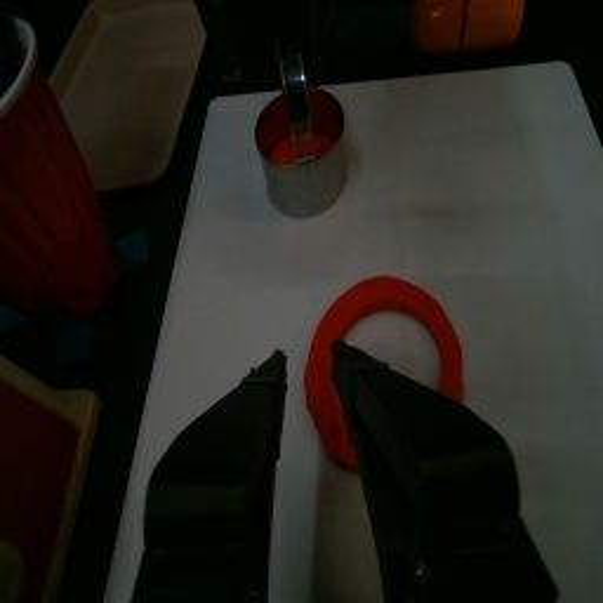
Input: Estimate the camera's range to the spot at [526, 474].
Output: 16.4 cm
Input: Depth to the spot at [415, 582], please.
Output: 7.9 cm
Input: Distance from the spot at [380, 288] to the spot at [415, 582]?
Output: 13.5 cm
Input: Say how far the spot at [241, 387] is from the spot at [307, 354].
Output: 9.7 cm
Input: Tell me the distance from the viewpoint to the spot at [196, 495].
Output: 7.0 cm
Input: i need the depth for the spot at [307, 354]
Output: 20.5 cm
